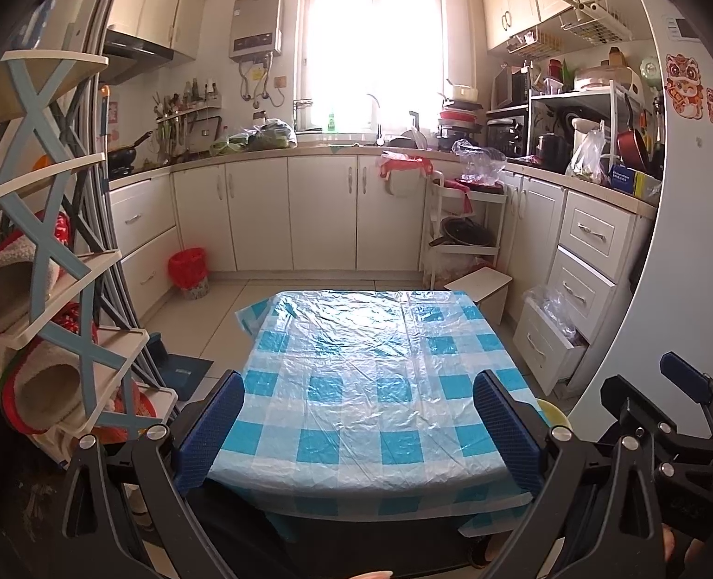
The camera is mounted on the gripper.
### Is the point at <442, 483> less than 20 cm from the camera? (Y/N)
N.

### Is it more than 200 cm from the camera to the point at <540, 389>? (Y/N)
N.

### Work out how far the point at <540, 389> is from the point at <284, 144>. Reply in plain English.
distance from the point at <540, 389> to the point at <284, 144> is roughly 166.7 cm

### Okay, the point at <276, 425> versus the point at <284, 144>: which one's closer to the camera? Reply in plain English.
In the comparison between the point at <276, 425> and the point at <284, 144>, the closer to the camera is the point at <276, 425>.

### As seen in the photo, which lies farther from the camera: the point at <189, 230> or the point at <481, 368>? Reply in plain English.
Of the point at <189, 230> and the point at <481, 368>, the one with the larger depth is the point at <189, 230>.

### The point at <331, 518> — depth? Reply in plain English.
The camera depth at the point at <331, 518> is 30.7 cm.

